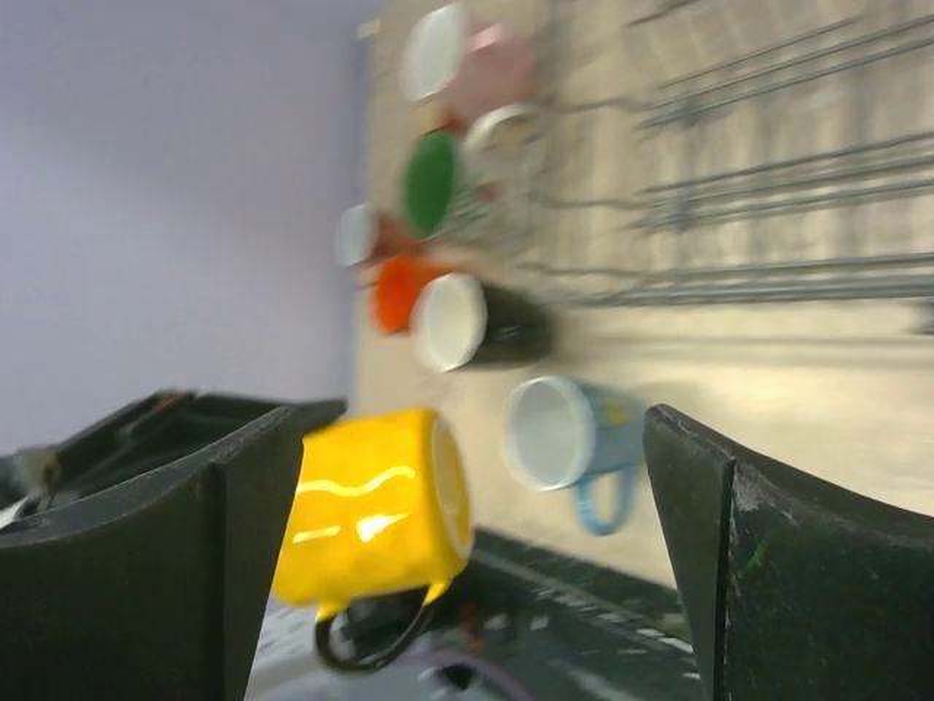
nearest fingertip candidate the yellow glazed ceramic mug near (381, 525) vs the blue cup near (556, 438) ... the yellow glazed ceramic mug
the handle near (588, 517) L/R of the jaws ... right
range to the black mug near (472, 322) from gripper tips ... 33.0cm
fingers to the handle near (588, 517) forward along the gripper's axis ... 8.6cm
